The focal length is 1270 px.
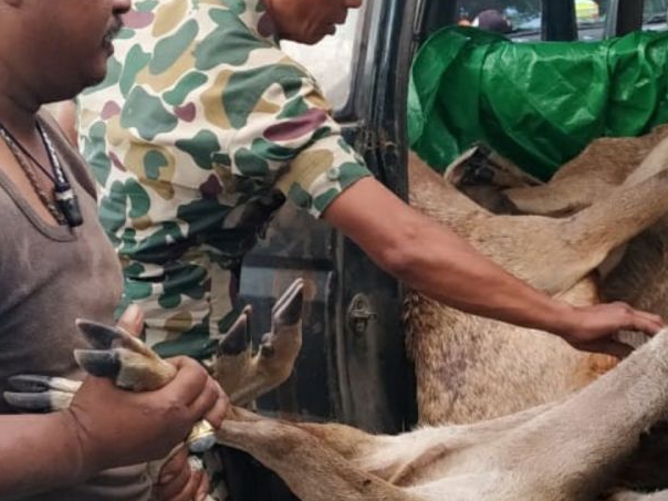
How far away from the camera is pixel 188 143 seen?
8.93 feet

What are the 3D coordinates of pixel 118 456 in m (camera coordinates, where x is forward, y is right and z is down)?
(1.58, -0.27, 0.26)

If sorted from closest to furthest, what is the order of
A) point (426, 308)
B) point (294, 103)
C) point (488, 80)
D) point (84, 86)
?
1. point (84, 86)
2. point (294, 103)
3. point (426, 308)
4. point (488, 80)

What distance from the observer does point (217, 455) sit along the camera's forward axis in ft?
10.9

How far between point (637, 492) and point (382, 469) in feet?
2.95

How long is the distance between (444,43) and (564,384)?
4.52 ft

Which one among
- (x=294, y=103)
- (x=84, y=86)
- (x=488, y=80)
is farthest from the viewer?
(x=488, y=80)

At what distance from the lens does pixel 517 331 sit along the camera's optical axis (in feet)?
12.1

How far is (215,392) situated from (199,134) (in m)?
1.10

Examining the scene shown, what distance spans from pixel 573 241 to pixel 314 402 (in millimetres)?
972

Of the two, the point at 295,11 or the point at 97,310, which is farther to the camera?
the point at 295,11

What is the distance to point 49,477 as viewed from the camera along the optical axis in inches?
59.8

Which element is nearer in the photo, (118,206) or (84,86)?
(84,86)

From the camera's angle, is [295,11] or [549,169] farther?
[549,169]

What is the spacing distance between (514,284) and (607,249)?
1030mm

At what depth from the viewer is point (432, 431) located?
10.1 ft

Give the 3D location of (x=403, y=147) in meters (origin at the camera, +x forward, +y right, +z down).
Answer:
(3.39, 0.18, -0.27)

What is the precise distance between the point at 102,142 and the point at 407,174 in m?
0.91

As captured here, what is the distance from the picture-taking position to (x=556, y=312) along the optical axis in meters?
2.86

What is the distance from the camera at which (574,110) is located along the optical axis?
425 centimetres

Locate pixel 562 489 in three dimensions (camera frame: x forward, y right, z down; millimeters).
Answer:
(2824, 513, 537)

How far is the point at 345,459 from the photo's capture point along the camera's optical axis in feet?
9.10

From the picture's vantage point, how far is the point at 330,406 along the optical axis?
3366 millimetres
